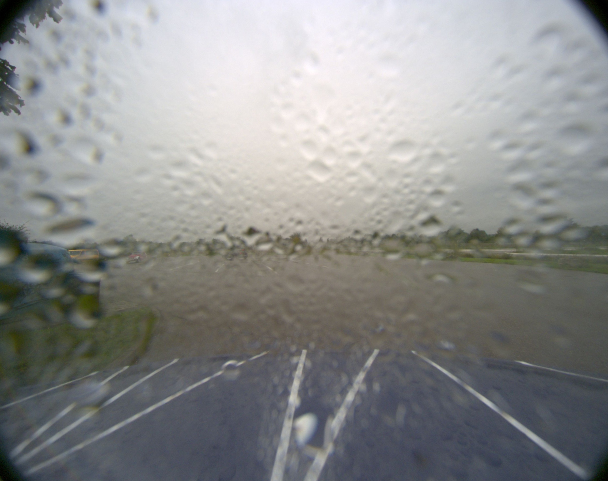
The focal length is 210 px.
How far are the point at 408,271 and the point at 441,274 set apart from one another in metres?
1.55

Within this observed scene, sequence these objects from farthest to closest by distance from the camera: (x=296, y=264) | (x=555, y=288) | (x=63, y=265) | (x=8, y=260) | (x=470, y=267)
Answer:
(x=296, y=264)
(x=470, y=267)
(x=555, y=288)
(x=63, y=265)
(x=8, y=260)

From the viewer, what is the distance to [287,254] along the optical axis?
37434 mm

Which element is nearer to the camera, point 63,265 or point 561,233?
point 63,265

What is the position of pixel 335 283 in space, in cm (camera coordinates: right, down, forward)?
(127, 170, 904)

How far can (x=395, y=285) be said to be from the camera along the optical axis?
8.00 meters

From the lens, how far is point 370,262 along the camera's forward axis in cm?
1726

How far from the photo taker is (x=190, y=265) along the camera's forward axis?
21.2 metres

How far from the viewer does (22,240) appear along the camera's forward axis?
8082 mm

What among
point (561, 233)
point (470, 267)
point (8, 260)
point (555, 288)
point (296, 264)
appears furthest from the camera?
point (561, 233)

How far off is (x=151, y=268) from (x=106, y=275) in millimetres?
4778

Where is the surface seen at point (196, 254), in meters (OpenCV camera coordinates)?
(-25.94, 2.81, 50.80)

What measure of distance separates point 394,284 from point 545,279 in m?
5.40

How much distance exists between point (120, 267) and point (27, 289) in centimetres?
1991

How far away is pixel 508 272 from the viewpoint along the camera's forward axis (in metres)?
9.71

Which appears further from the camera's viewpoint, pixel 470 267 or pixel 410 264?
pixel 410 264

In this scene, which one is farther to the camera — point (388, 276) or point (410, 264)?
point (410, 264)

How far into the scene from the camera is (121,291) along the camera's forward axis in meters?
8.64

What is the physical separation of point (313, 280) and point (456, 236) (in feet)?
169

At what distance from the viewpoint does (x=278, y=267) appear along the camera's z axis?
55.3ft

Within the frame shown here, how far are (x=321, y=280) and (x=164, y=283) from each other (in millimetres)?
7720

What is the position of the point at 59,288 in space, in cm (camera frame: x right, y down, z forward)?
(-511, 95, 445)

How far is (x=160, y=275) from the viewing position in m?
13.7
